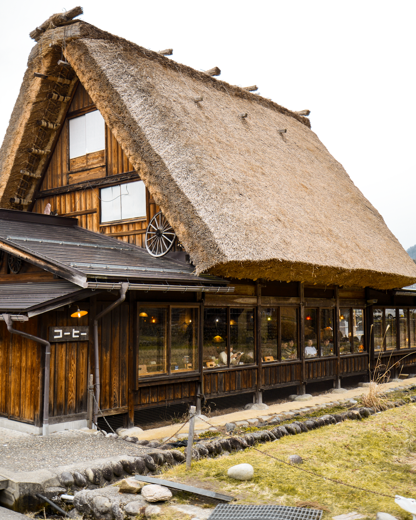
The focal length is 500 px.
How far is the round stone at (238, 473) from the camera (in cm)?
544.1
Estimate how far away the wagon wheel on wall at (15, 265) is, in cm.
914.1
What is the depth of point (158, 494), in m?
4.938
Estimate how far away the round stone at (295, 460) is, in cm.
612.5
